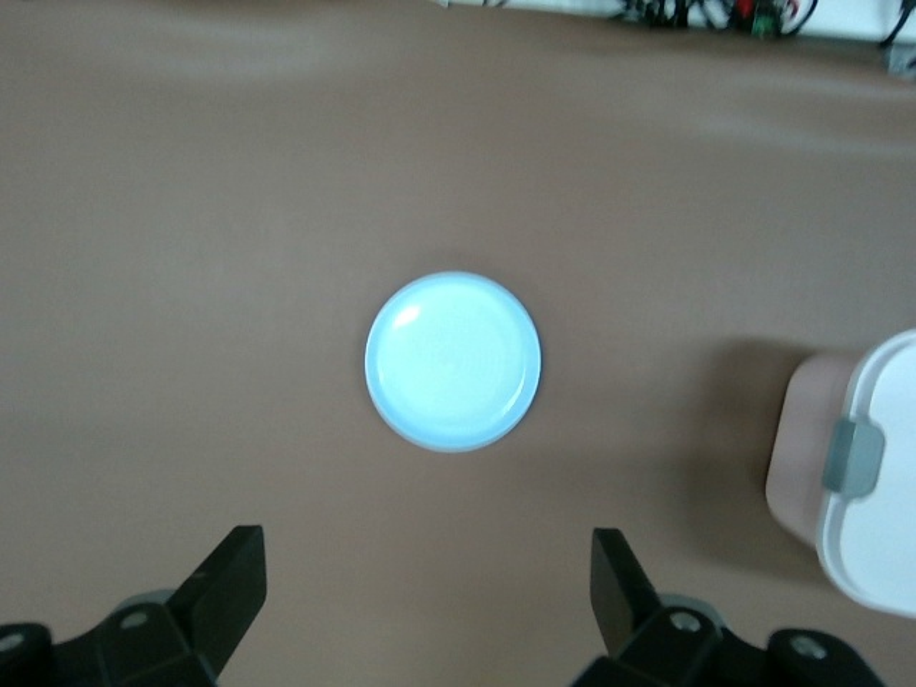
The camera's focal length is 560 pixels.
Wider than 300 millimeters? I mean the light blue plate located at (452, 349). No
how far is the lid located at (866, 543) from the light blue plate located at (452, 349) in real life
Measure in millimetres. Tell me briefly. Close to 408 millimeters.
What depth does the camera see the light blue plate located at (452, 349) at in millimetres? Tell me briefly. I'd estimate 601 millimeters.
Give the depth of the lid located at (866, 543) relative to the camera. Measure in millimetres. Tell me briefly. 457 millimeters.
